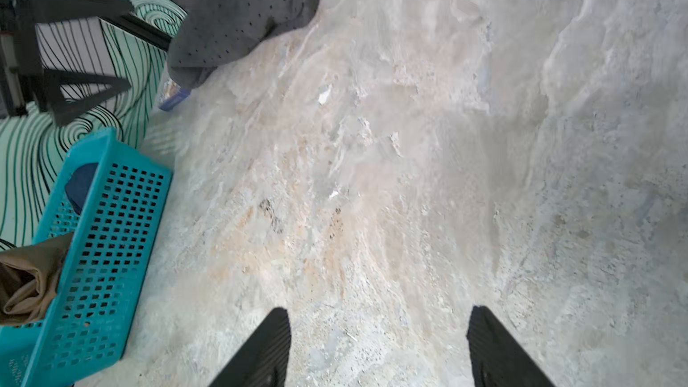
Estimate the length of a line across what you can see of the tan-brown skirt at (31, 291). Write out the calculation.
Real span ≈ 8.8 cm
Edges: (19, 247), (40, 320)
Span in the image = sqrt((40 - 19)^2 + (320 - 247)^2) = 76 px
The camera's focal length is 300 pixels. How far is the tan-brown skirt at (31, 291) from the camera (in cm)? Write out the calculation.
Depth = focal length * real span / span in the image = 300 * 8.8 / 76 = 34.7 cm
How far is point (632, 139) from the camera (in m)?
0.18
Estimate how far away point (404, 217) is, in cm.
24.4
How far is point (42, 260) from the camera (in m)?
0.38
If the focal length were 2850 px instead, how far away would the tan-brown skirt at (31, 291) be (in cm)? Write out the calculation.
Depth = focal length * real span / span in the image = 2850 * 8.8 / 76 = 330.0 cm
